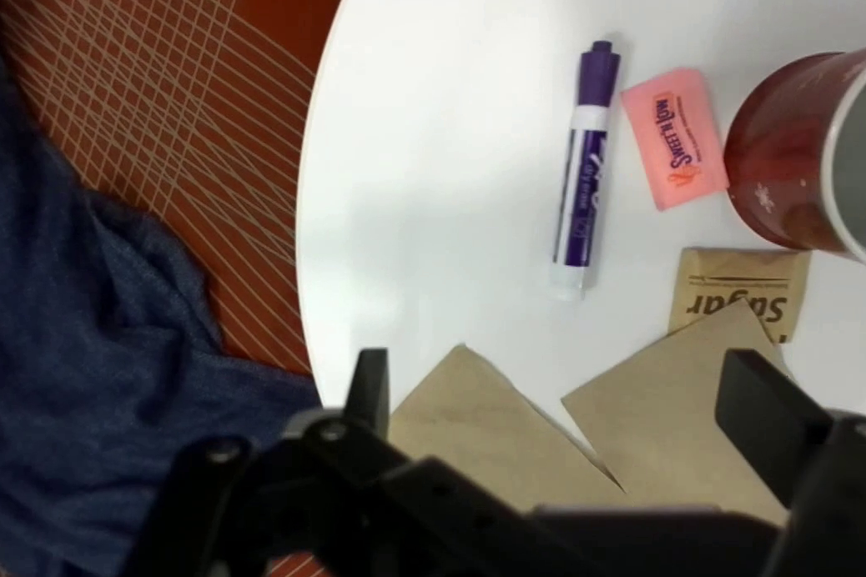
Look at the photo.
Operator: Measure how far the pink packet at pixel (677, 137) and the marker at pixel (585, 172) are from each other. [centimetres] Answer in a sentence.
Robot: A string stretched from the pink packet at pixel (677, 137) to the marker at pixel (585, 172) would measure 5 centimetres.
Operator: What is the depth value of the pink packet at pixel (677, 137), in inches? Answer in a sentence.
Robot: The distance between the lens and the pink packet at pixel (677, 137) is 12 inches.
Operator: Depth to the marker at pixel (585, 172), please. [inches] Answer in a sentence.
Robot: Looking through the camera, the marker at pixel (585, 172) is about 12 inches away.
